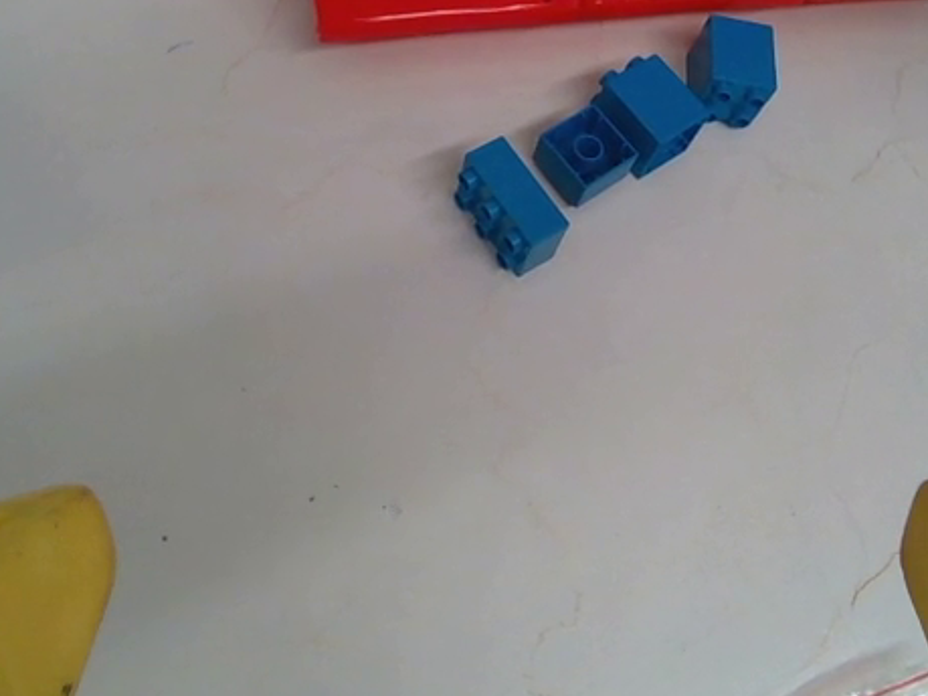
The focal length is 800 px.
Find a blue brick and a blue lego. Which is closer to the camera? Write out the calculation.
Blue brick: at (645, 100), depth ≈ 34.7 cm
Blue lego: at (520, 221), depth ≈ 31.1 cm
Compare the depths: 31.1 < 34.7
Answer: blue lego
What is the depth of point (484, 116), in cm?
36.8
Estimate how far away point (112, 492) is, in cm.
27.6
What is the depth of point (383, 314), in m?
0.319
